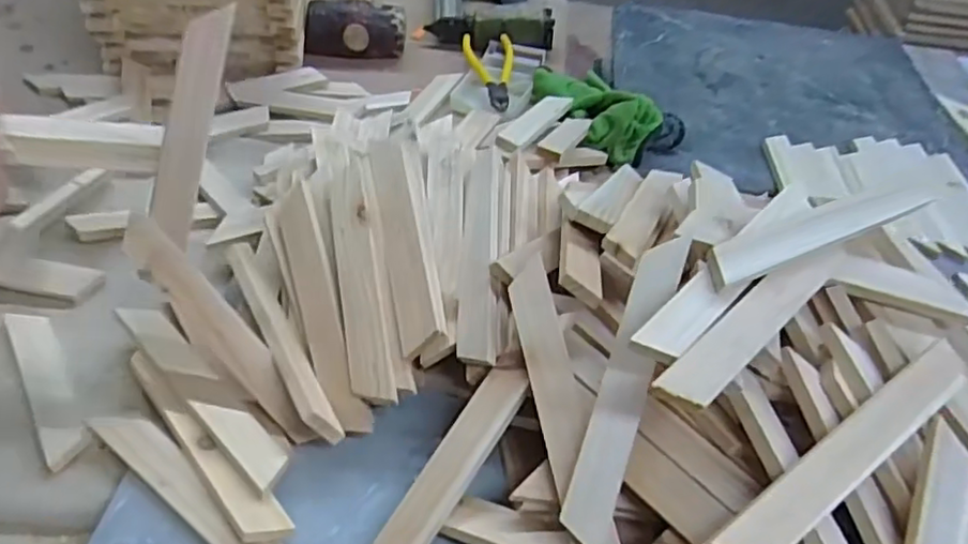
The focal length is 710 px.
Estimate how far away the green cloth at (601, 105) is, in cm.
74.8
